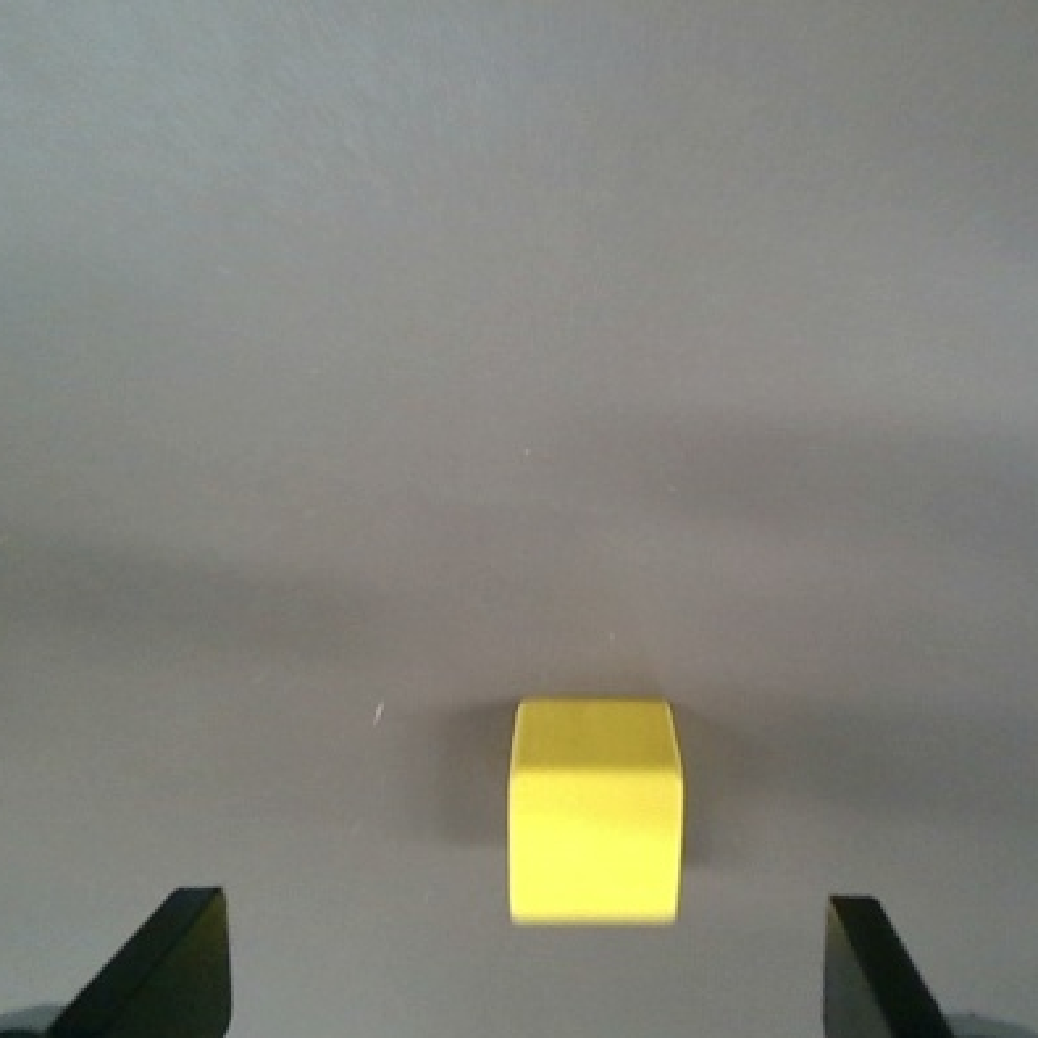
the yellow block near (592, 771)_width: 0.048 meters
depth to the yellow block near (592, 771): 0.287 meters
